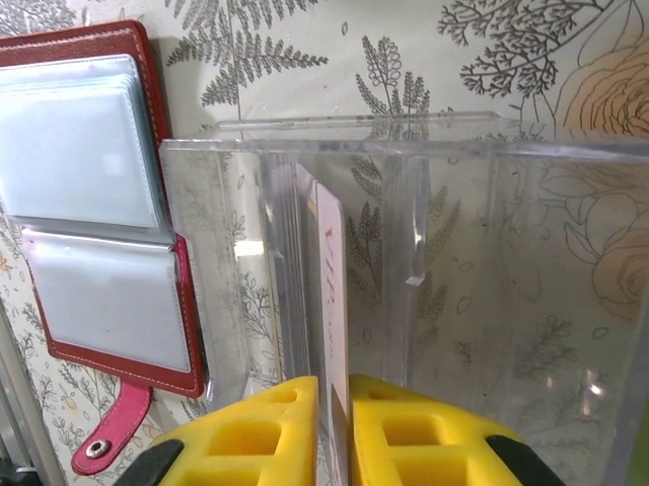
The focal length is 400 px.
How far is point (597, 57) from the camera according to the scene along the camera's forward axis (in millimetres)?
95

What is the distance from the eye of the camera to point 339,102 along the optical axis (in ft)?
0.402

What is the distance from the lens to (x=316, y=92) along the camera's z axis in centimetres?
12.4

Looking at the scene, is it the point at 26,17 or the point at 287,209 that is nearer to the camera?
the point at 287,209

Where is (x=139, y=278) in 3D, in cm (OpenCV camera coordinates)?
(-8.2, 1.6, 17.2)

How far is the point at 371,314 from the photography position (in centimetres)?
14.1

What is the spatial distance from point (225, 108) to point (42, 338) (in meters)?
0.198

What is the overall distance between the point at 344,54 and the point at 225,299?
0.106 meters

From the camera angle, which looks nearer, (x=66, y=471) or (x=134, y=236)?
(x=134, y=236)

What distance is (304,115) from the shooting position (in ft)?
0.421

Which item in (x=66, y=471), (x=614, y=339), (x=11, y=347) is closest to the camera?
(x=614, y=339)

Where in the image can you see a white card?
(333, 284)

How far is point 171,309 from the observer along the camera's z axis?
17.1cm

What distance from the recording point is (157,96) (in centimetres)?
14.4

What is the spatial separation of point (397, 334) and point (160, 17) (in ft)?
0.454

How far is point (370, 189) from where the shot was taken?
12.7 cm

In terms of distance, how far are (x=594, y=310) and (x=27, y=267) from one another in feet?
0.869

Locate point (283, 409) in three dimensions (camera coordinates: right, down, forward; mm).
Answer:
(-8, 31, 73)
